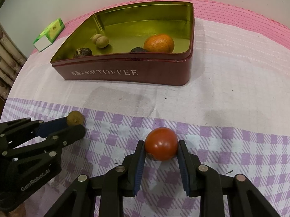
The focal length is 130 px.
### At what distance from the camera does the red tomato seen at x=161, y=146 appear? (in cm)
10.4

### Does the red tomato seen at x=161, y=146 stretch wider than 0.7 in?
Yep

